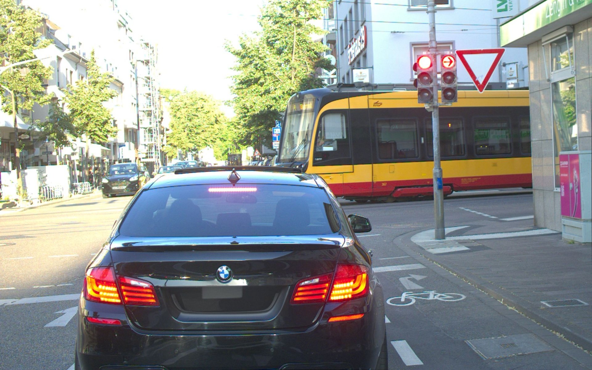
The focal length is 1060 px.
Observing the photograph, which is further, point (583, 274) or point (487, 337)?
point (583, 274)

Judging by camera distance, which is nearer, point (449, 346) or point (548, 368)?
point (548, 368)

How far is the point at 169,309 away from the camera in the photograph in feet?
18.4

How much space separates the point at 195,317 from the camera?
567cm

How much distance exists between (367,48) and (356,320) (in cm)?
4770

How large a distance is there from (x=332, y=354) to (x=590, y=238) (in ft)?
34.3

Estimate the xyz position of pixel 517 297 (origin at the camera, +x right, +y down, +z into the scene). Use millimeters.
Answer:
(2200, 1134, 10379)

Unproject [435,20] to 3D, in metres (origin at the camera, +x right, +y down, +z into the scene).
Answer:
(6.25, -7.04, 46.71)

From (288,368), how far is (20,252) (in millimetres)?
13117

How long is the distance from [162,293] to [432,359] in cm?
309

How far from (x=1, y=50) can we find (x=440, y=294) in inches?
1474

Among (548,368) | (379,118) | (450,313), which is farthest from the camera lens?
(379,118)

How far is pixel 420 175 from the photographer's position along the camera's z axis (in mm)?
31070

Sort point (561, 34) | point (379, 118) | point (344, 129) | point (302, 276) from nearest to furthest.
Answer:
point (302, 276) → point (561, 34) → point (379, 118) → point (344, 129)

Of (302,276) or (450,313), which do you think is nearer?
(302,276)

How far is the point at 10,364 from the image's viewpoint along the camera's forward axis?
26.7 ft

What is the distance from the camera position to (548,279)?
11.7 metres

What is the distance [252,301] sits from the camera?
18.3 feet

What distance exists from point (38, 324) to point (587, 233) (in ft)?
28.0

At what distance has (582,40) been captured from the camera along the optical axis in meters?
17.4

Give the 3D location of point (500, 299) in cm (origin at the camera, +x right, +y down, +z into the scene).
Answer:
(211, 120, 1083)

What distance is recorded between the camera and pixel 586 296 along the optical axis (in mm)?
10298

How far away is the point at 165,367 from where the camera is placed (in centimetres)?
557
